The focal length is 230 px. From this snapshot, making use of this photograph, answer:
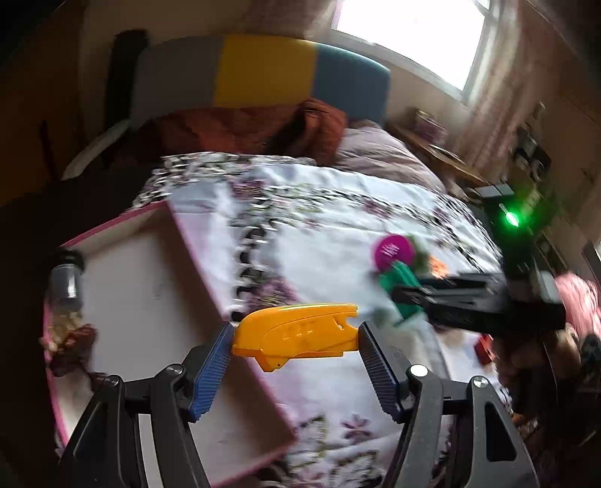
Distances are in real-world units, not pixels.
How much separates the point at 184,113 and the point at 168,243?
633mm

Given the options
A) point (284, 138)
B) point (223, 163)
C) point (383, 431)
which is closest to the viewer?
point (383, 431)

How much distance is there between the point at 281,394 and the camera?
6.68 inches

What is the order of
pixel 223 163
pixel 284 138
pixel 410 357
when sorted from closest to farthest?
pixel 410 357, pixel 223 163, pixel 284 138

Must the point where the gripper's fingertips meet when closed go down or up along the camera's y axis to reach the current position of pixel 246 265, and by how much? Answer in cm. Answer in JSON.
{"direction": "up", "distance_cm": 3.1}

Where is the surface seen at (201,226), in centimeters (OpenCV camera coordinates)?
(-12.2, -4.7, 28.0)

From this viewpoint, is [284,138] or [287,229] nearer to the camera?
[287,229]

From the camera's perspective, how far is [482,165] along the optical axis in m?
1.143

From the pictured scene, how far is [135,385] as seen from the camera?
0.202ft

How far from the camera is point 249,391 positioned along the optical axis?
0.536 feet

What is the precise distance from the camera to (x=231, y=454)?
126 millimetres

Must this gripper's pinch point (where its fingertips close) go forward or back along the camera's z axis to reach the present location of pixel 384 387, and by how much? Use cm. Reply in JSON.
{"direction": "back", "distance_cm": 5.9}

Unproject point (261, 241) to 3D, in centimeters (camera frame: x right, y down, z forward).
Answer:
(-4.2, -2.5, 28.0)

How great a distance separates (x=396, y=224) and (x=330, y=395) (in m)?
0.318

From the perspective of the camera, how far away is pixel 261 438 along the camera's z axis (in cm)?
13.9

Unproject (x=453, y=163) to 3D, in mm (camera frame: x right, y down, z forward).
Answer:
(781, -492, 867)

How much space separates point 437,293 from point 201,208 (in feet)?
0.997

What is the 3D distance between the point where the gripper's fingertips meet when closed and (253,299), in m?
0.105

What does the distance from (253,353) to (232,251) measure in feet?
0.627

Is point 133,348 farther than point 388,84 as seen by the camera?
No

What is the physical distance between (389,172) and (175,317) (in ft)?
2.079

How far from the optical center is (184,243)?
22.2cm

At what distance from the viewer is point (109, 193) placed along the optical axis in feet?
0.971

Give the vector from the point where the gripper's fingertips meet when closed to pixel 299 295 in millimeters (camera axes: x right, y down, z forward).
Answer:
(5, 0, 109)

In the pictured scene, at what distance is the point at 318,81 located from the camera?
716 mm

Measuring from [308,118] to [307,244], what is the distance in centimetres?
50.1

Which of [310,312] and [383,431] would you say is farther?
[383,431]
